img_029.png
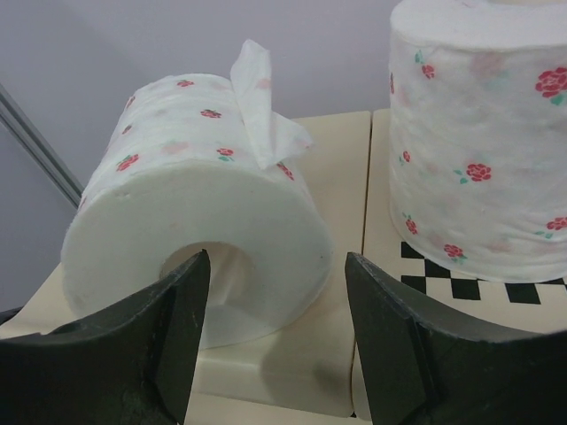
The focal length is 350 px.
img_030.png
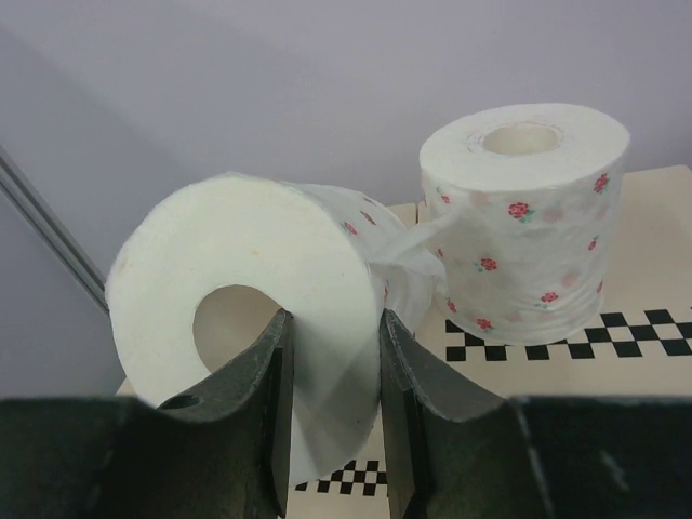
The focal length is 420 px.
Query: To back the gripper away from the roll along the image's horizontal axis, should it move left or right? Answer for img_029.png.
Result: right
